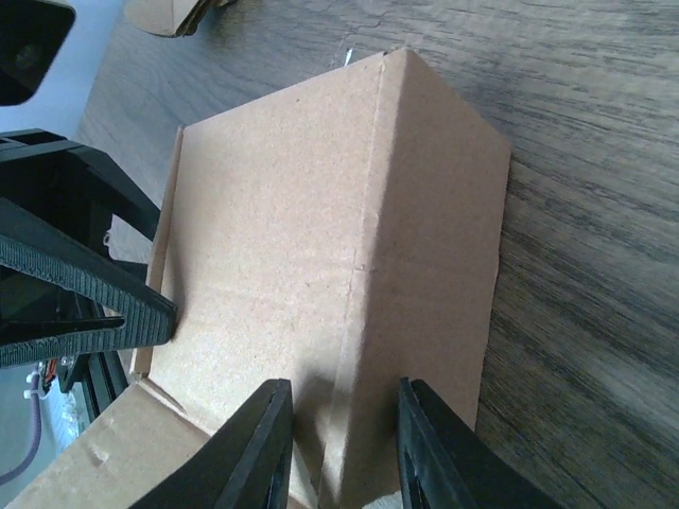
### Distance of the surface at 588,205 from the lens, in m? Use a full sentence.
From the lens, the surface at 588,205 is about 0.115 m away.

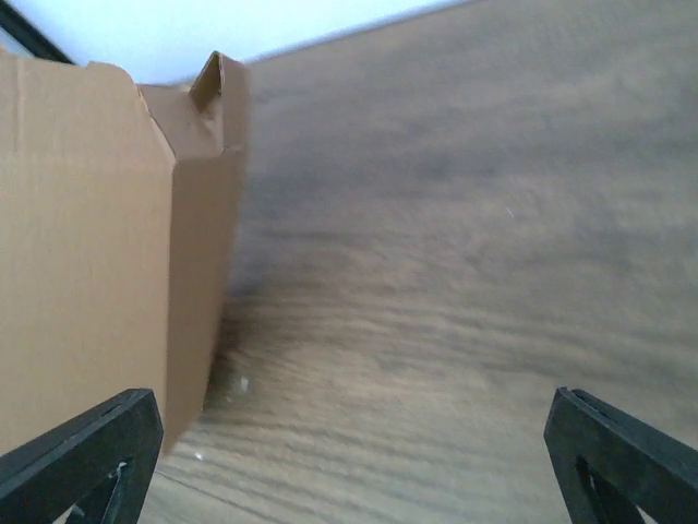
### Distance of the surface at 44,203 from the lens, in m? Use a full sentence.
From the lens, the surface at 44,203 is about 0.193 m away.

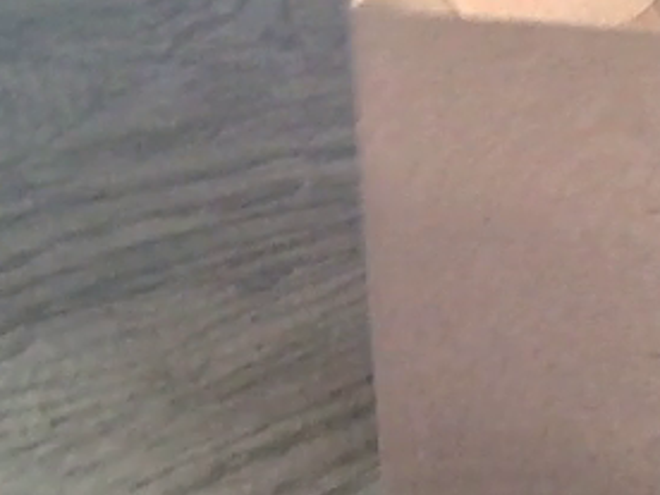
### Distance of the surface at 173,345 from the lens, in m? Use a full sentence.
From the lens, the surface at 173,345 is about 0.313 m away.

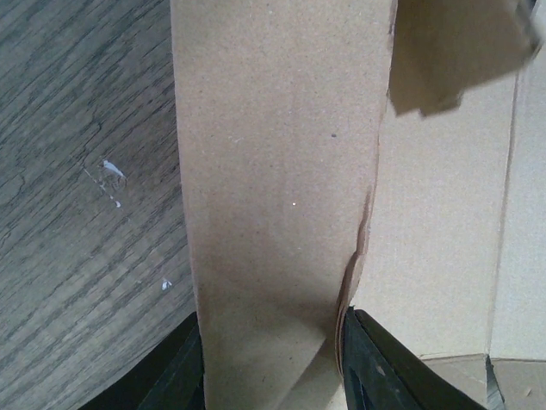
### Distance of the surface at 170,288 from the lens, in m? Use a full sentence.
From the lens, the surface at 170,288 is about 0.176 m away.

